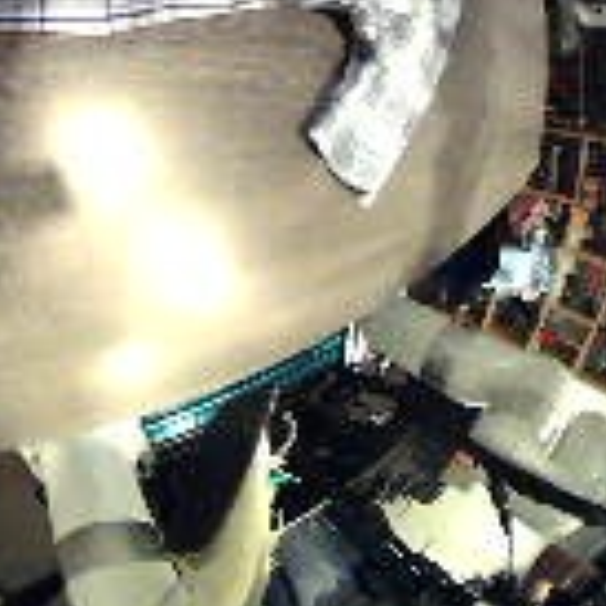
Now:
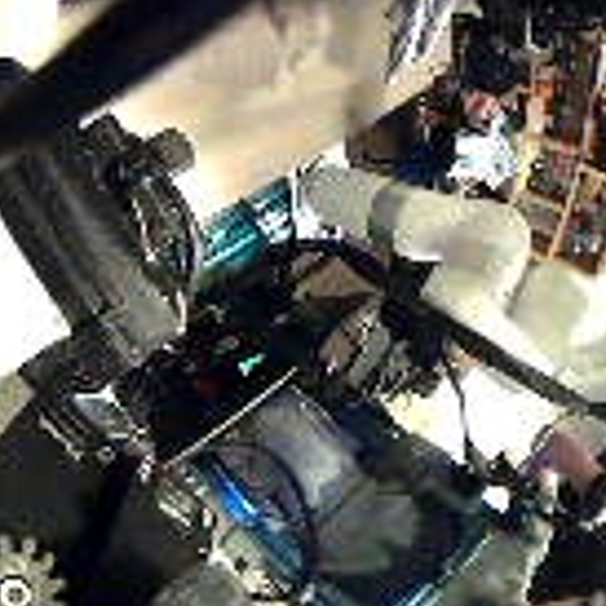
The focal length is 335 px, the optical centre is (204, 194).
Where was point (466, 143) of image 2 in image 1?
[510, 257]
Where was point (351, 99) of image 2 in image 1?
[429, 241]
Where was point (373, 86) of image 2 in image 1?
[450, 226]
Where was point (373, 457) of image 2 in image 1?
[371, 573]
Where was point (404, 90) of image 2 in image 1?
[473, 226]
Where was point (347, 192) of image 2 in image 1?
[406, 327]
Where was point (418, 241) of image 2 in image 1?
[469, 387]
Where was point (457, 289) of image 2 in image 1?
[498, 437]
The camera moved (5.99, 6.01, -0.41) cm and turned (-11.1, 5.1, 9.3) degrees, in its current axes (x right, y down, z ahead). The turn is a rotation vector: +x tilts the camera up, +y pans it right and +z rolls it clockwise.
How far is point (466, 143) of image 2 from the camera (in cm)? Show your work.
Same point in image 1: (510, 257)
Lens distortion: too large to triangulate
Estimated depth ≈ 125.6 cm
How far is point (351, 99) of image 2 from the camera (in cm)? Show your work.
Same point in image 1: (429, 241)
Lens distortion: too large to triangulate
Estimated depth ≈ 38.4 cm
